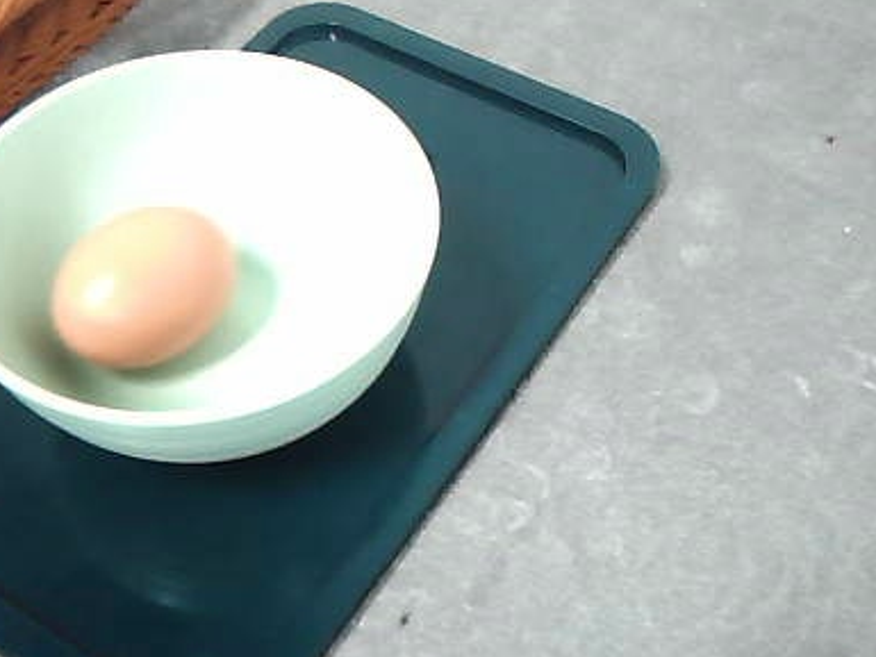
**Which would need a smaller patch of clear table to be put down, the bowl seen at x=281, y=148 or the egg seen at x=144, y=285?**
the egg

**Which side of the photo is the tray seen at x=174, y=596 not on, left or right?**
right

